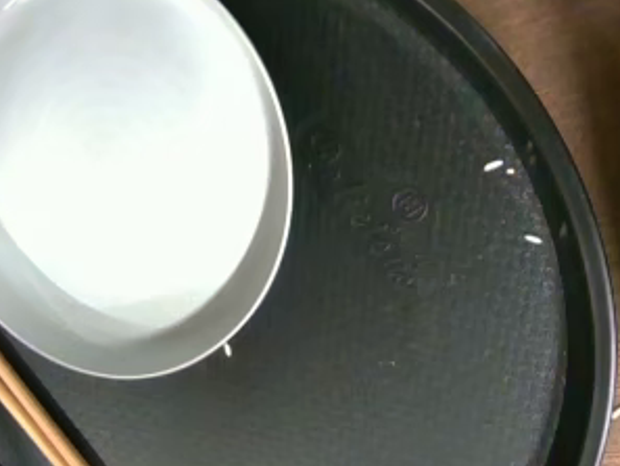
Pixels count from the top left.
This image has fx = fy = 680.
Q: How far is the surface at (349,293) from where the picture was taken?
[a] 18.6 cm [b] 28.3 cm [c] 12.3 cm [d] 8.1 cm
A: b
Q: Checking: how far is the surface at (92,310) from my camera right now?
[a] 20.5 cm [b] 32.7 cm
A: b
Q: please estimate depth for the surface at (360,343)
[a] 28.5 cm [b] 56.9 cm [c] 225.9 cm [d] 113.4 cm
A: a
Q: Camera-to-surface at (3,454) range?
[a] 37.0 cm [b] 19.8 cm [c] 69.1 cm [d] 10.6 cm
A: a
